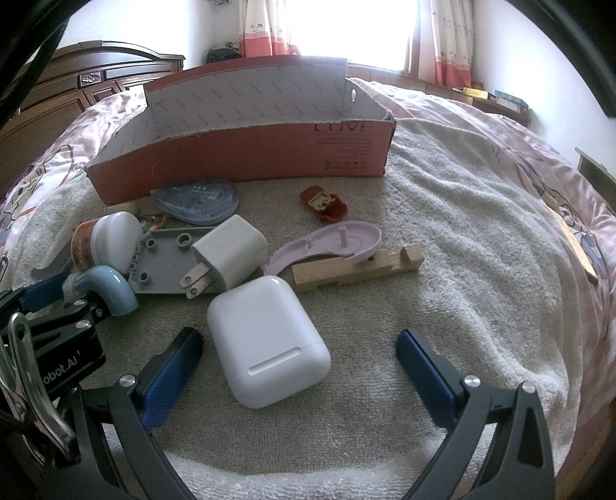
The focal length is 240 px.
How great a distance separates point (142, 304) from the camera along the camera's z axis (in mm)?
114

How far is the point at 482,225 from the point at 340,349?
16.1 cm

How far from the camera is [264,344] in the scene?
0.084m

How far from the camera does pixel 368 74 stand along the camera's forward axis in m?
1.673

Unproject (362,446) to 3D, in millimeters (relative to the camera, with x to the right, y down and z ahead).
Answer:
(27, 76, 73)

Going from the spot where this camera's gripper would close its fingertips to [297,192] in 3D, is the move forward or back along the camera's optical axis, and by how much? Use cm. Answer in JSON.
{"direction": "forward", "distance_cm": 4.0}

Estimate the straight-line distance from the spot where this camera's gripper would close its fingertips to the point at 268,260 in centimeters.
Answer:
4.2

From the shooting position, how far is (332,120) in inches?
10.61

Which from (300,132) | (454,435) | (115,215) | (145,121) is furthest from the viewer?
(145,121)

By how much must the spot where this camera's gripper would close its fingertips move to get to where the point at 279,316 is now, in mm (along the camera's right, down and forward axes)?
(-9, -15, -38)

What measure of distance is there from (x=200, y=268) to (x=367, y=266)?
0.082m

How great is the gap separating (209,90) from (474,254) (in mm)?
337

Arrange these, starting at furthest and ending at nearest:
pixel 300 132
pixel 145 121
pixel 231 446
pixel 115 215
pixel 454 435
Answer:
pixel 145 121 → pixel 300 132 → pixel 115 215 → pixel 231 446 → pixel 454 435

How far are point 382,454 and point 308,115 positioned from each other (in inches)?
13.32

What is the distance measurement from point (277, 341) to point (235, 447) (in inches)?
2.05

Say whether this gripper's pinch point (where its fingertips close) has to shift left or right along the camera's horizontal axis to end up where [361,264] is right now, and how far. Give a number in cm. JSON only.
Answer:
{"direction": "right", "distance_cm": 3.1}

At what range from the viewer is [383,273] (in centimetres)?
12.0

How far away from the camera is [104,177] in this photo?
0.482 feet

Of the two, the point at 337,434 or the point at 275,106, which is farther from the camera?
the point at 275,106

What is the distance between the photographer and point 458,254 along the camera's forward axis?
134 mm

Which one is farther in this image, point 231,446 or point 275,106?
point 275,106

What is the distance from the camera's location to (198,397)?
3.40 inches

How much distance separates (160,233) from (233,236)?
0.212ft

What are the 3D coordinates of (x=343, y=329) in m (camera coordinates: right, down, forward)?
(0.021, 0.031, 0.107)

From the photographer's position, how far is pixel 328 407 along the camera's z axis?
8.5 centimetres

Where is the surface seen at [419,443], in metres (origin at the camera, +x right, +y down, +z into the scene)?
(0.053, 0.079, 0.070)

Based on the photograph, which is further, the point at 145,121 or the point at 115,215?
the point at 145,121
